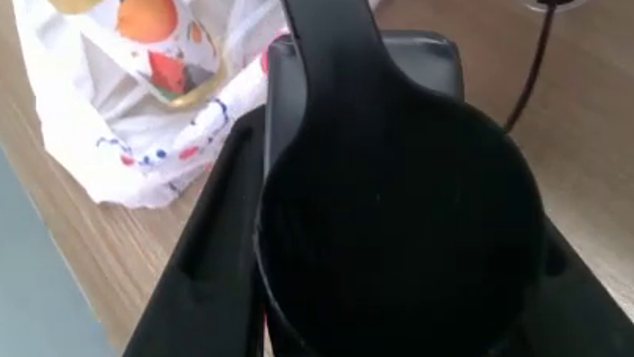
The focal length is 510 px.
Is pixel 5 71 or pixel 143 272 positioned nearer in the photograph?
pixel 143 272

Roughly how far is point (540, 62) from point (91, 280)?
34.8 centimetres

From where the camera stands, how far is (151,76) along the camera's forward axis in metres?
0.361

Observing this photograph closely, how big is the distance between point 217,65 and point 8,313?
1.210 m

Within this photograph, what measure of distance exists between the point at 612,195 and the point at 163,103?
0.313 metres

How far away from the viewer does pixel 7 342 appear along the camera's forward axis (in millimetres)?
1251

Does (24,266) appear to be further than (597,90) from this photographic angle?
Yes

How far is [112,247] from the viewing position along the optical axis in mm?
371

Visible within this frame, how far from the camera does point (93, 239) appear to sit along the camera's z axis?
1.239 ft

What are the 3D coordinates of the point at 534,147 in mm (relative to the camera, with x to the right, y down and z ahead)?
(137, -20, 325)

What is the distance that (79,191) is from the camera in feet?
1.313

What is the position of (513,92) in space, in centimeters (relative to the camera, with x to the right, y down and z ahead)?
(13.2, -5.8, 34.3)

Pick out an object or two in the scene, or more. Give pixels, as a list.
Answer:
- bag (153, 150)

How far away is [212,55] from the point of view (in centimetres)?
38.5

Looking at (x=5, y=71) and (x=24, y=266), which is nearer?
(x=5, y=71)

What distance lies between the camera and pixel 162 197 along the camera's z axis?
36.1 cm

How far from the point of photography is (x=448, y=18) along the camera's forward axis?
15.11 inches

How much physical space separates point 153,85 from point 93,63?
7.7cm
